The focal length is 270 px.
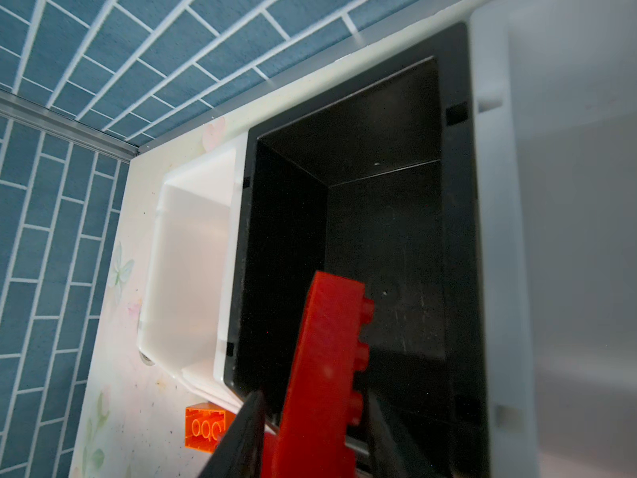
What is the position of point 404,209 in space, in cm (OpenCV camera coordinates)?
(5.6, -1.8, 18.0)

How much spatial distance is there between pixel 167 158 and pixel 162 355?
322mm

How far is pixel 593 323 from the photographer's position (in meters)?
0.12

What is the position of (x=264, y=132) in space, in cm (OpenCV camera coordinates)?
(-3.2, -5.8, 15.8)

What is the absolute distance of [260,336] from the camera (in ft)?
0.50

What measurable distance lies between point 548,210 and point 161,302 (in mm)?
267

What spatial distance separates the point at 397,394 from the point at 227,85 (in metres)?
0.37

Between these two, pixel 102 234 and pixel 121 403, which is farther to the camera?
pixel 102 234

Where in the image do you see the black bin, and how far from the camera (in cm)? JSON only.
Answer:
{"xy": [376, 123], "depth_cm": 14.7}

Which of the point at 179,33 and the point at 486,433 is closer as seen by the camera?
the point at 486,433

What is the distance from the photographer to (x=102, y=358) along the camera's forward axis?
0.46 metres

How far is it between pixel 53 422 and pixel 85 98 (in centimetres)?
56.2

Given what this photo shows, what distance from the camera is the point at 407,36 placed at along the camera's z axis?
219 millimetres

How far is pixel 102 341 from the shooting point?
466 millimetres

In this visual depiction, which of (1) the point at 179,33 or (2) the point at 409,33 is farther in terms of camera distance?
(1) the point at 179,33

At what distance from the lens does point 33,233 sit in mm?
467

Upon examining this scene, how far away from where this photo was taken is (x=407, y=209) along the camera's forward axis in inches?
7.03

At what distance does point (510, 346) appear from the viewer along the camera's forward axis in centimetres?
7.6

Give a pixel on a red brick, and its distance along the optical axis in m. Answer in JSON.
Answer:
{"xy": [327, 352], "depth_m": 0.079}
